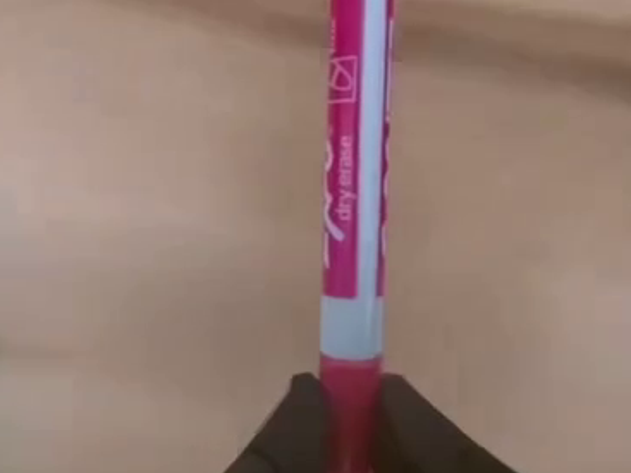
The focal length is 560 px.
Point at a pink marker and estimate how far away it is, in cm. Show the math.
Location: (355, 198)
Edge pixels: (322, 286), (384, 287)
Apparent size = √((384 − 322)² + (287 − 286)²) = 62 px
Physical size ≈ 1.0 cm
Depth = focal length × physical size / apparent size = 560 × 1.0 / 62 = 9.0 cm
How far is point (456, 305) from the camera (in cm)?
12.8
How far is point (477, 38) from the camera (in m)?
0.114
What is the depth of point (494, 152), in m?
0.120
